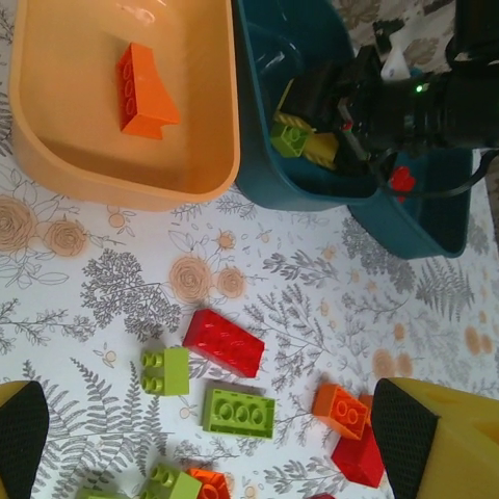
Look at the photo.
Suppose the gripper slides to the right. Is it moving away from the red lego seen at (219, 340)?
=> Nope.
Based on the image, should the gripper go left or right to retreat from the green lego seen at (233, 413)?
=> left
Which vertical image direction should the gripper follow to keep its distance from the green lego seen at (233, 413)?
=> up
